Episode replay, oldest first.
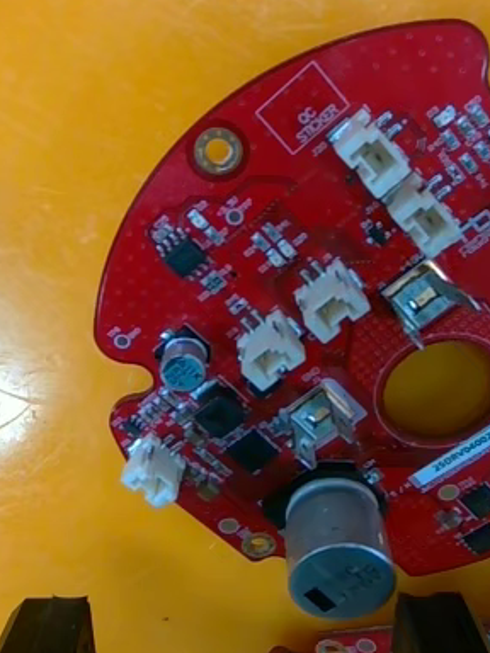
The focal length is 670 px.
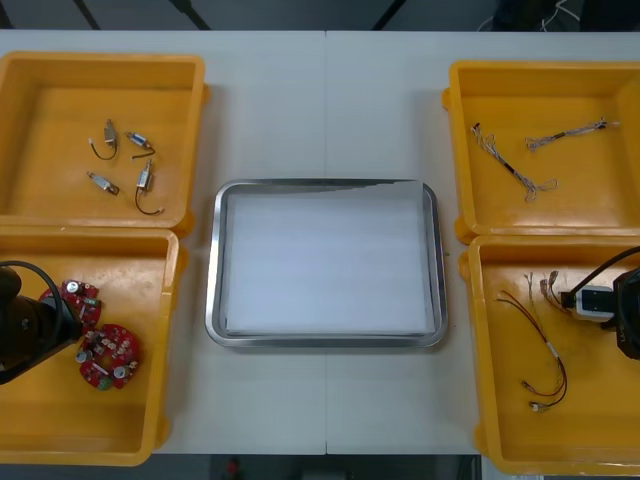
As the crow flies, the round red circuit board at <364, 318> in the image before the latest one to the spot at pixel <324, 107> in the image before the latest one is 3 cm.
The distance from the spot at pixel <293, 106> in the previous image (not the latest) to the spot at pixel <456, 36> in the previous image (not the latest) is 2 cm.
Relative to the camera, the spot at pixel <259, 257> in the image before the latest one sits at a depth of 9 cm.
